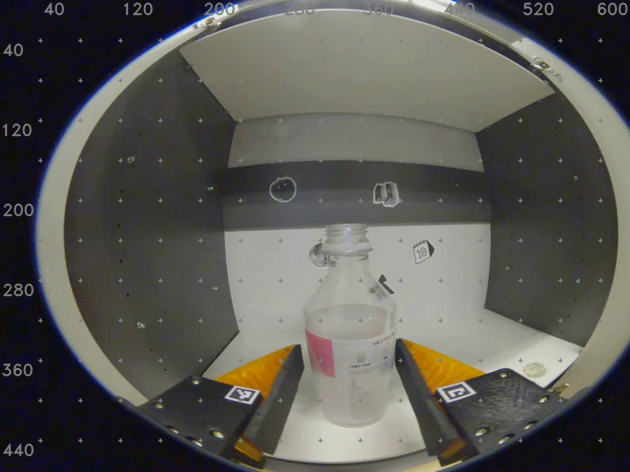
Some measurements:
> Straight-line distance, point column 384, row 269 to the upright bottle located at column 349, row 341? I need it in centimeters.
26.0
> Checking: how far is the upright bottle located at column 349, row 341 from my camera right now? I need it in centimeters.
10.5
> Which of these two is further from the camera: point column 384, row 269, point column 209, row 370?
point column 384, row 269
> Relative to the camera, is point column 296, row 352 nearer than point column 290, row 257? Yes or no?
yes
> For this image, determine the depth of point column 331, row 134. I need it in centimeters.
33.6
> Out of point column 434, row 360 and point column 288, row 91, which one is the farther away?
point column 288, row 91
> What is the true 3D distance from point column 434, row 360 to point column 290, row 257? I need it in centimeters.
27.8
